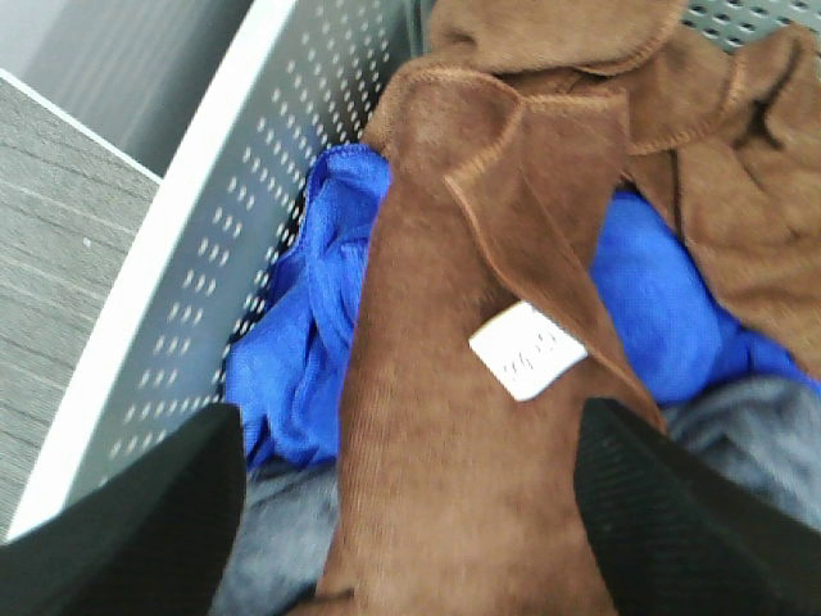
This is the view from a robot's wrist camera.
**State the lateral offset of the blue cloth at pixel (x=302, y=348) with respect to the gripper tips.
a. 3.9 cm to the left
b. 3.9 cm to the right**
a.

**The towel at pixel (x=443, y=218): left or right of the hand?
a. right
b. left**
a.

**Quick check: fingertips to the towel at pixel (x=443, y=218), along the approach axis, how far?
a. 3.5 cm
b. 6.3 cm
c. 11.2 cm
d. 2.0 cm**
c.

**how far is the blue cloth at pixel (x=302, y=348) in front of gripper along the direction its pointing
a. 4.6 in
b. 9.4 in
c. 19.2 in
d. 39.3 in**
a.

